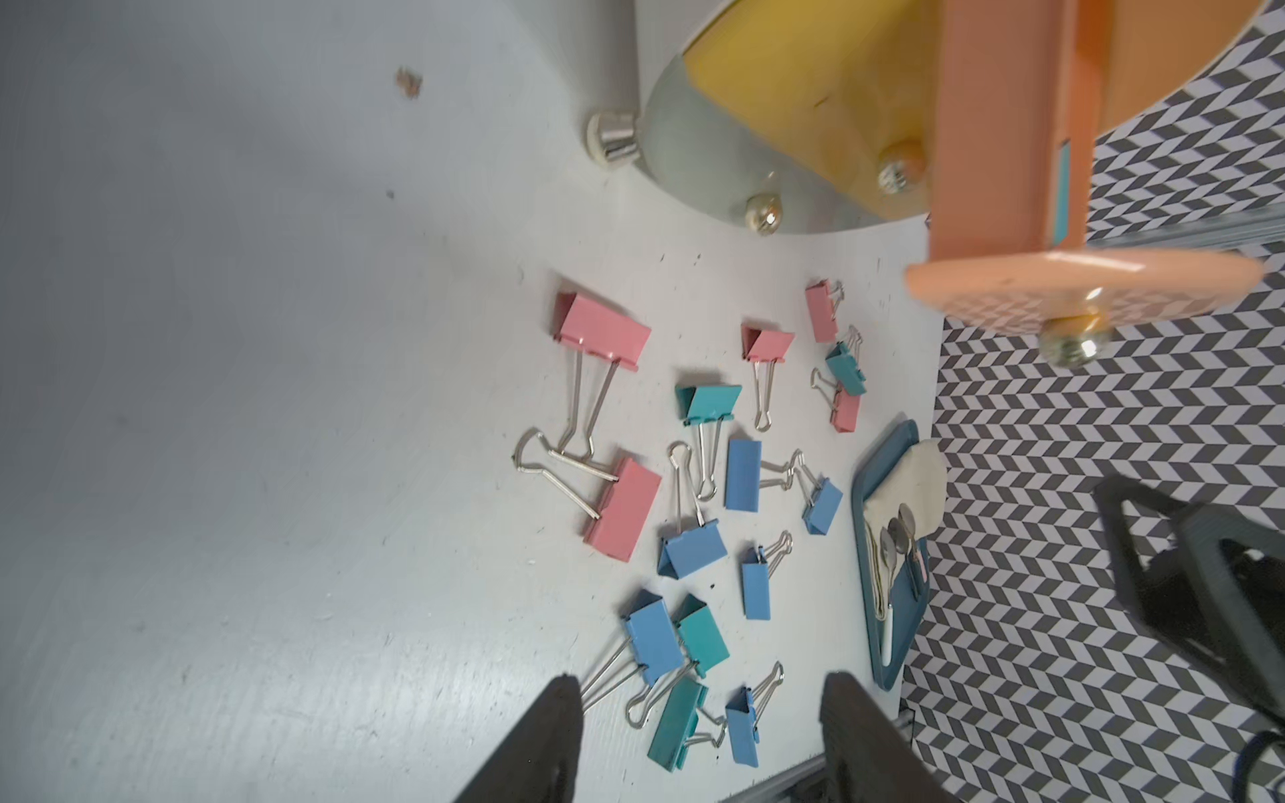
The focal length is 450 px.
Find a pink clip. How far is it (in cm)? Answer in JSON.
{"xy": [595, 330], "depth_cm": 24.2}
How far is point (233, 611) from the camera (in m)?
0.152
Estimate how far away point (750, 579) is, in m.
0.371
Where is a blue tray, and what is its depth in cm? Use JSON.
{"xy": [877, 466], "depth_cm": 58.3}
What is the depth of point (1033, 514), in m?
0.706
